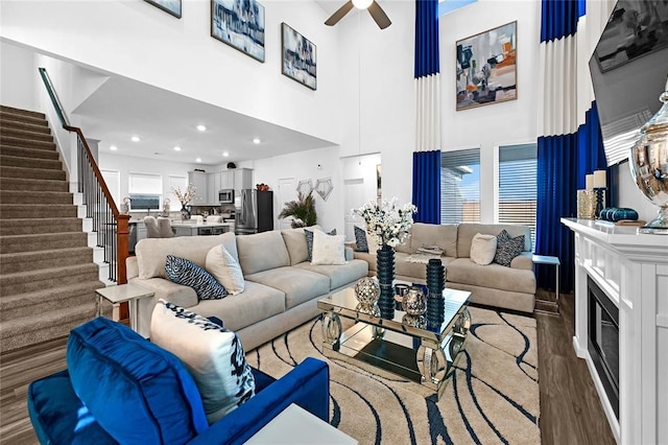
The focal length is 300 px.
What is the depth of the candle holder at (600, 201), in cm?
243.2
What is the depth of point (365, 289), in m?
2.337
